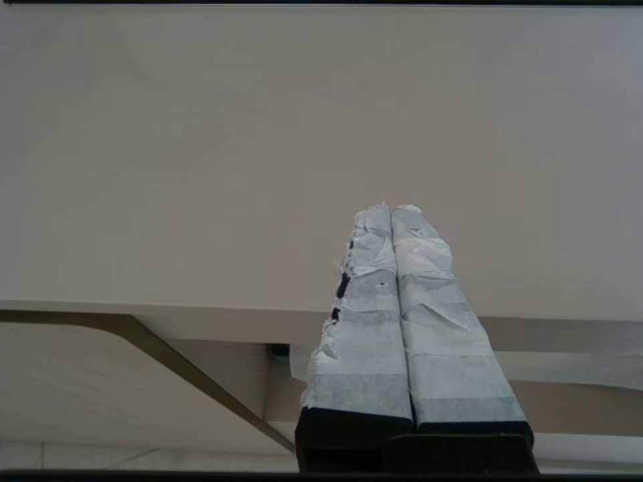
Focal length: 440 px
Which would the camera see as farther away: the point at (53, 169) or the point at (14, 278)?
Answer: point at (53, 169)
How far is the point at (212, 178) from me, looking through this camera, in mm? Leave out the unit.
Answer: 288
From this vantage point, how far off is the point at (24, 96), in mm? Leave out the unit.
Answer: 350
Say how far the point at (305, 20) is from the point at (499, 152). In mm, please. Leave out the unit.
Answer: 206
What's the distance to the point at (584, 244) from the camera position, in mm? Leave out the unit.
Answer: 236
